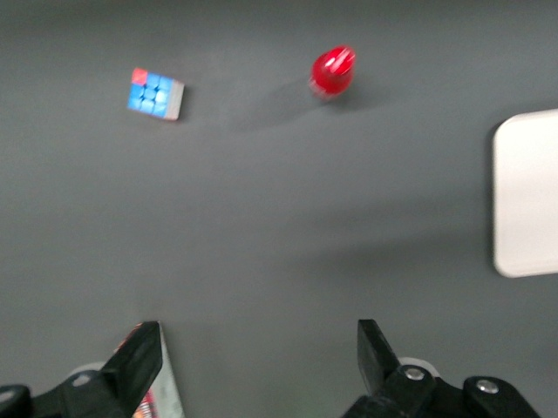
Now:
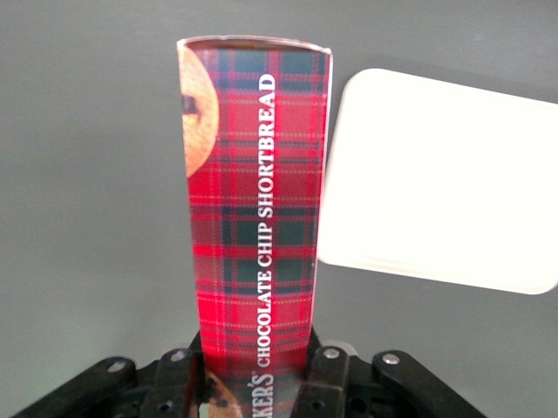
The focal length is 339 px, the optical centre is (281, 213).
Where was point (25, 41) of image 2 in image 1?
[249, 194]
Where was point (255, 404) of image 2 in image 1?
out of view
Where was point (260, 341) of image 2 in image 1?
out of view
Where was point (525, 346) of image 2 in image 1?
out of view
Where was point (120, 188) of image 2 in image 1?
[329, 276]
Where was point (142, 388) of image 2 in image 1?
on the gripper
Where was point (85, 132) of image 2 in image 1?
[296, 243]
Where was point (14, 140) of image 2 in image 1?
[248, 264]
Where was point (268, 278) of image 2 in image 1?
out of view
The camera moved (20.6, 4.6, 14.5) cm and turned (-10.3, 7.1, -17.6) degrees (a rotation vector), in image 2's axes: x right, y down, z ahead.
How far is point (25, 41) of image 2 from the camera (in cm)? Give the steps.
Same point in image 1: (249, 194)
Lens distortion: small
Without the rotation = (249, 194) rotated by (10.3, -7.1, 17.6) degrees = (222, 116)
Shift in x = 222 − 25 = 197 px
Pixels from centre = 222 − 281 = -59 px
Depth = (focal length × move right − pixels from centre × move ahead) ÷ shift = (339 × 20.6 − (-59) × 14.5) ÷ 197 = (6983.4 − (-855.5)) ÷ 197 = 7838.9 ÷ 197 = 39.8 cm
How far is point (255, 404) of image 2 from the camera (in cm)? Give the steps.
Same point in image 1: out of view, so can't triangulate
Depth ≈ 12.7 cm
